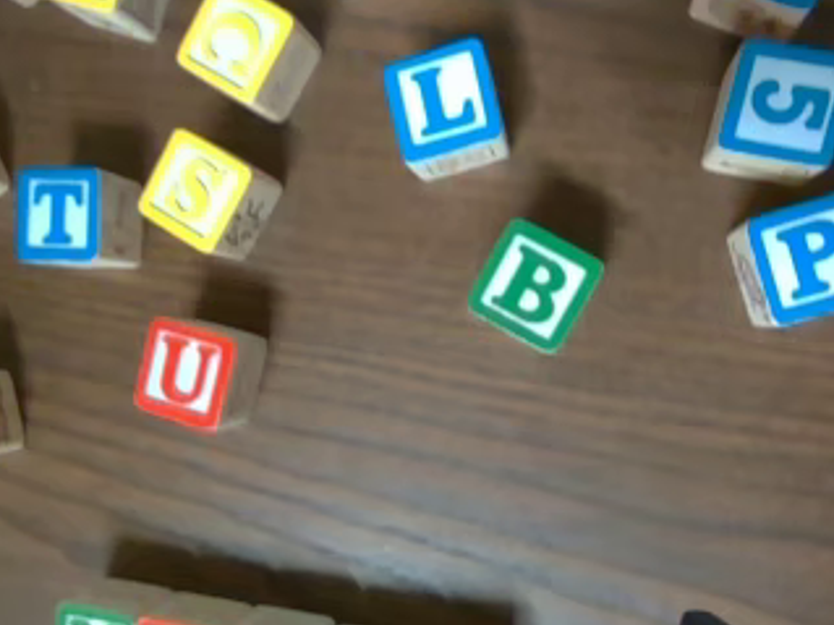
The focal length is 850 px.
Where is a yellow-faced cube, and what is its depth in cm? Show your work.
Location: (205, 186)
Edges: (155, 169), (264, 230)
Span in the image = √((264 - 155)² + (230 - 169)²) = 125 px
True span ≈ 4.0 cm
Distance = focal length · true span / span in the image = 850 · 4.0 / 125 = 27.2 cm
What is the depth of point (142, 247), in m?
0.304
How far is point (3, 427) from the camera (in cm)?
31.0
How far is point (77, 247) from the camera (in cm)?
27.7
